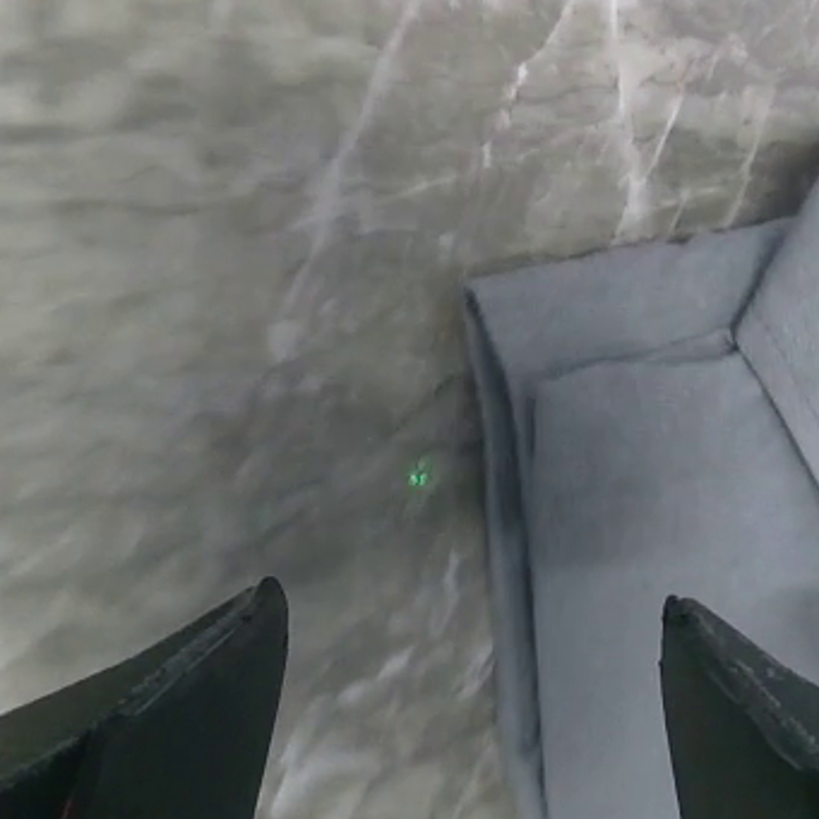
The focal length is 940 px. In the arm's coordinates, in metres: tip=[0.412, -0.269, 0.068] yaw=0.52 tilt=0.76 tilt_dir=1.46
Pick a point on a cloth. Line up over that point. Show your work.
Cloth: pixel (796, 423)
Where the gripper would land: (358, 524)
Error right in the picture ≈ 0.095 m
Error up in the picture ≈ 0.017 m
Picture right, in the arm's axes = (cos(yaw), sin(yaw)) = (cos(0.52), sin(0.52)) = (0.868, 0.497)
Picture up, in the arm's axes = (-sin(yaw), cos(yaw)) = (-0.497, 0.868)
Move = error right × picture right + error up × picture up = 0.095 × (0.868, 0.497) + 0.017 × (-0.497, 0.868) = (0.074, 0.062) m
Goal = tip + move = (0.412, -0.269) + (0.074, 0.062) = (0.486, -0.207) m
Distance to move = √(0.074² + 0.062²) = 0.097 m
Lined up already (within 0.02 m)? 0.097 ≥ 0.02, so no
